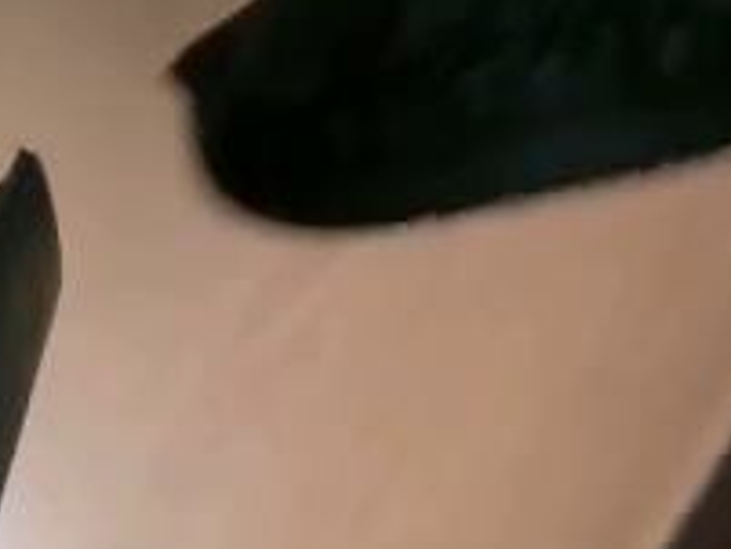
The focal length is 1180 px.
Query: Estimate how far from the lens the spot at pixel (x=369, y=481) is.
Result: 72.8 centimeters
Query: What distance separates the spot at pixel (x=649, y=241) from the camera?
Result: 71.9 centimeters
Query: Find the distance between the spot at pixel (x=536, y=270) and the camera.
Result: 71.1 centimeters
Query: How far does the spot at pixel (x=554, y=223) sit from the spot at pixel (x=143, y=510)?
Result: 29.9 centimeters
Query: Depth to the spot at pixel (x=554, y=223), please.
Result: 70.6 centimeters
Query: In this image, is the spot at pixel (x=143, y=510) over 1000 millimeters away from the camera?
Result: no
